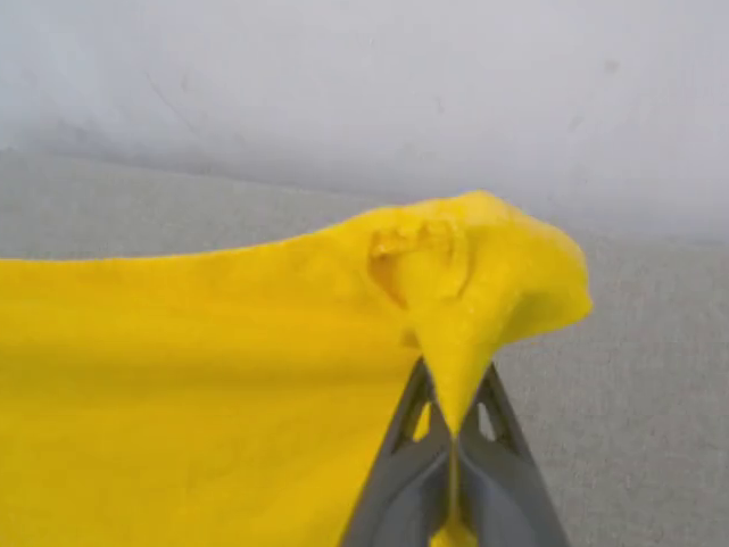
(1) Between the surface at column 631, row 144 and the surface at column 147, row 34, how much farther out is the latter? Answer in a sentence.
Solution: The front-to-back separation from the surface at column 631, row 144 back to the surface at column 147, row 34 is 77 millimetres.
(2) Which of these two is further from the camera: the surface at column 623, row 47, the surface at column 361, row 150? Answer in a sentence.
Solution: In this photo, of the surface at column 623, row 47 and the surface at column 361, row 150, the more distant one is the surface at column 361, row 150.
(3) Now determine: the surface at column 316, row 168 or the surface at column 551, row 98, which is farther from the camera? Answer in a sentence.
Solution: Between the surface at column 316, row 168 and the surface at column 551, row 98, the object deeper in the scene is the surface at column 316, row 168.
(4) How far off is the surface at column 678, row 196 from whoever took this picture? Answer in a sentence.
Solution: In this image, the depth of the surface at column 678, row 196 is roughly 444 millimetres.
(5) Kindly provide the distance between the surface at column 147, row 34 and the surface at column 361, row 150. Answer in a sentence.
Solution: A string stretched from the surface at column 147, row 34 to the surface at column 361, row 150 would measure 195 millimetres.
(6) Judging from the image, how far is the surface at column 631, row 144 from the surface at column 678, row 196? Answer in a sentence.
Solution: The actual distance between the surface at column 631, row 144 and the surface at column 678, row 196 is close to 71 millimetres.
